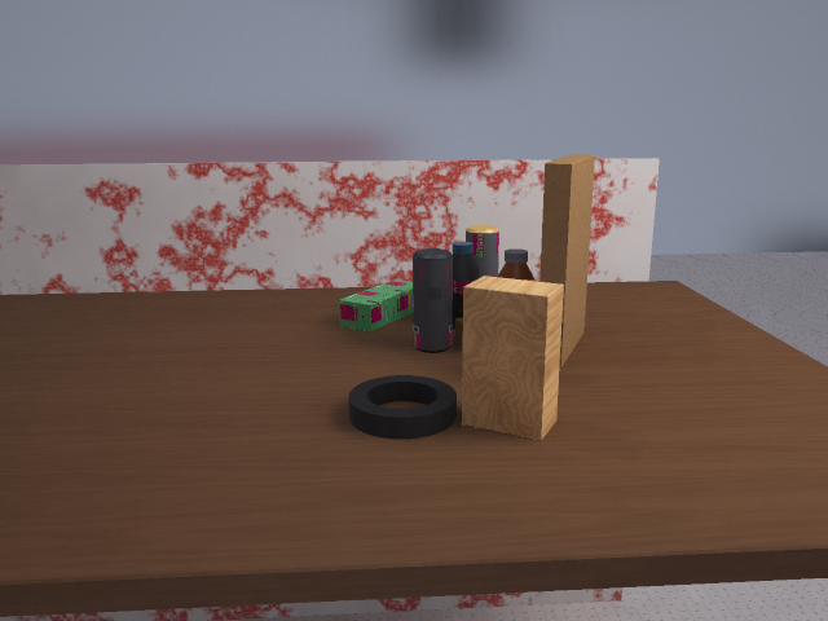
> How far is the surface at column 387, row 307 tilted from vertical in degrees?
1
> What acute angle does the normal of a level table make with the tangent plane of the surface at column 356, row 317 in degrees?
0
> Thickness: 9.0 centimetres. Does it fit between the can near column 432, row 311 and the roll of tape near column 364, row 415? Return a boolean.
true
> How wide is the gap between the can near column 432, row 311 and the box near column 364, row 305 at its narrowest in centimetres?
8.6
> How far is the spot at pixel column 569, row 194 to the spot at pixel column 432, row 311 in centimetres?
23.3
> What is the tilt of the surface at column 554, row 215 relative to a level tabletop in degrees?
90
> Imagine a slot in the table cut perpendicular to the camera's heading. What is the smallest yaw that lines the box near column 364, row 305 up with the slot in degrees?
58
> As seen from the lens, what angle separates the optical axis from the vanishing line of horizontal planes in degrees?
16
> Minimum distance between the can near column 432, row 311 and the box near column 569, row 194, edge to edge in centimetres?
12.2
